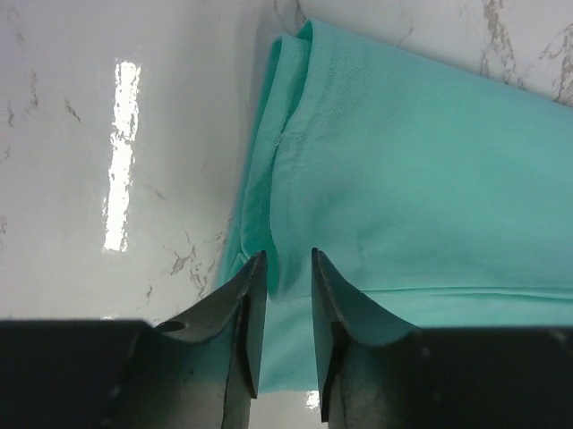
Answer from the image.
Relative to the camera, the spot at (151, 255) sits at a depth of 172 millimeters.
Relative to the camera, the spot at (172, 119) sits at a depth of 147 millimeters.
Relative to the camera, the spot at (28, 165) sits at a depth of 140 millimeters.
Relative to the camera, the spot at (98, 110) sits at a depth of 138 millimeters.
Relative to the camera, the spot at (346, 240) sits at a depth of 193 millimeters.
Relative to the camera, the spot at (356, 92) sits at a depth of 155 millimeters.
